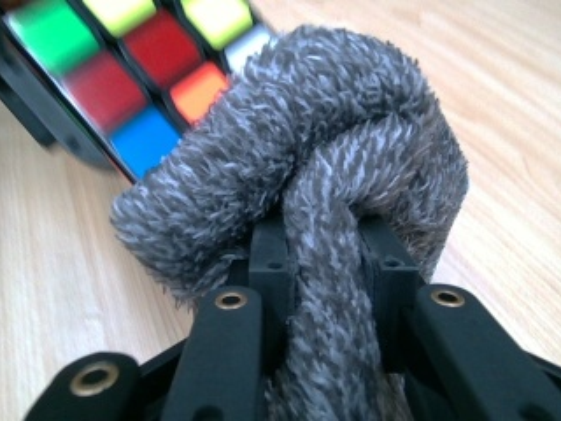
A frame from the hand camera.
Which sits in front relative to the camera, the surface at <493, 60> or the surface at <421, 356>?
(A) the surface at <421, 356> (B) the surface at <493, 60>
-> (A) the surface at <421, 356>
How far is it from the surface at <123, 137> over to the folded grey cloth near <305, 158>?
(A) 6 cm (B) 9 cm
-> (A) 6 cm
Please report the distance between the lens and the surface at <123, 137>.
(A) 20 cm (B) 12 cm
-> (B) 12 cm
What's the as-the-crow-flies distance from the surface at <139, 142> to the surface at <402, 271>?
(A) 9 cm (B) 3 cm (C) 6 cm (D) 4 cm
-> (A) 9 cm
What is the Euclidean distance between the surface at <156, 349> and the surface at <493, 60>?
(A) 34 cm (B) 52 cm
-> (A) 34 cm
How far away does the folded grey cloth near <305, 158> sit from the point where this was shot?
(A) 4 cm (B) 3 cm (C) 9 cm (D) 6 cm
-> (C) 9 cm
